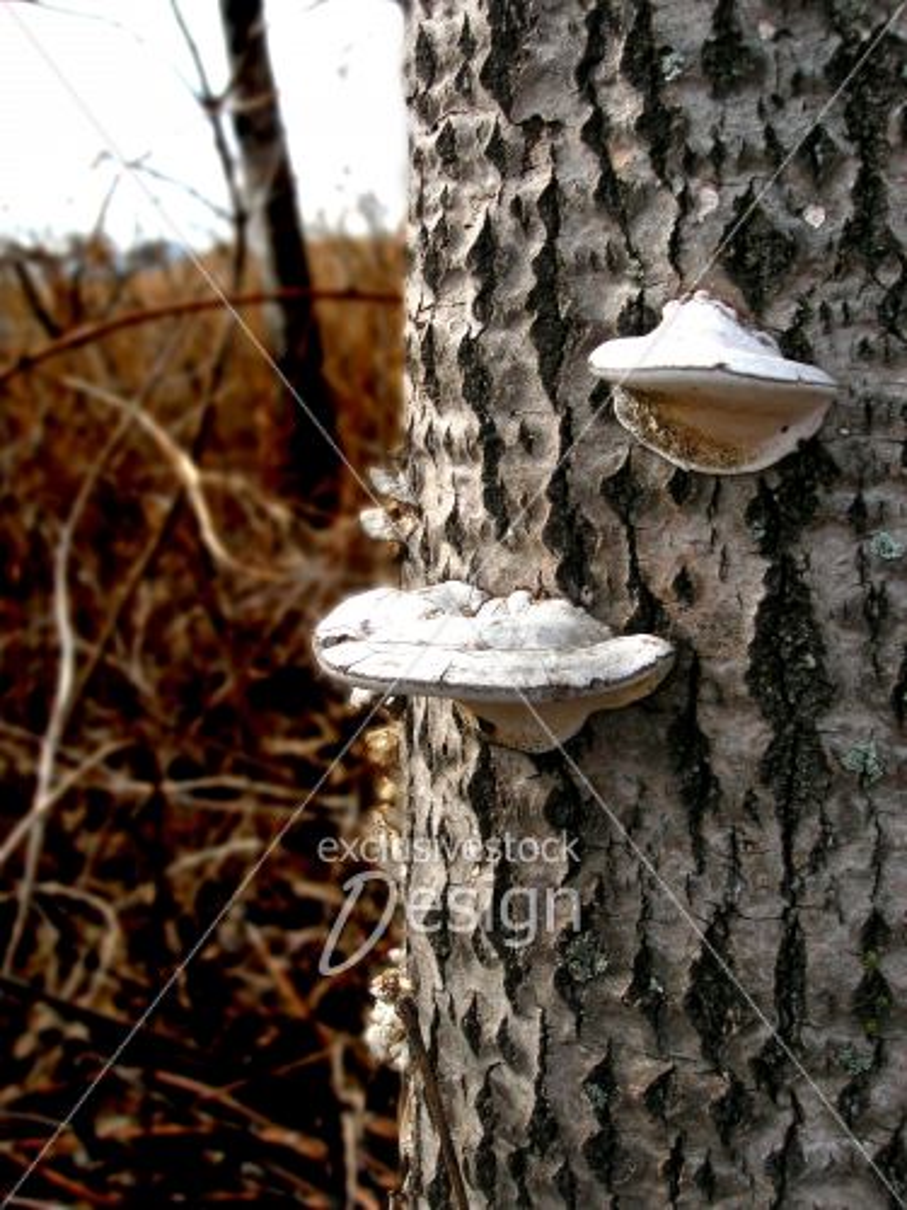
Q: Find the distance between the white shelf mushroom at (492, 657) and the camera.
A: About 20.8 inches
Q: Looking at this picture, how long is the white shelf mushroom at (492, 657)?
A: About 4.1 inches
